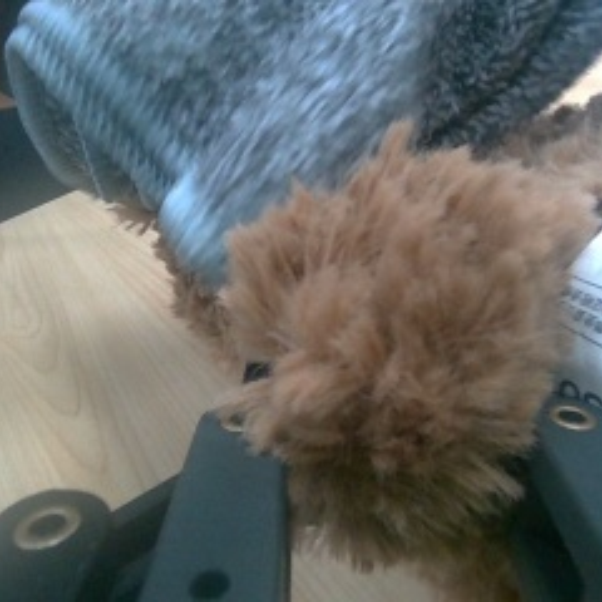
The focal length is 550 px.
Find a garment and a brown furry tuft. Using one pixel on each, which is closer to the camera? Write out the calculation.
Garment: at (196, 101), depth: about 12.1 cm
Brown furry tuft: at (400, 272), depth: about 7.2 cm
Depths: 7.2 < 12.1
Closer to the camera: brown furry tuft
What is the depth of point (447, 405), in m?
0.067
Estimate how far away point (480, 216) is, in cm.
7.5
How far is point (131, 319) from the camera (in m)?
0.276
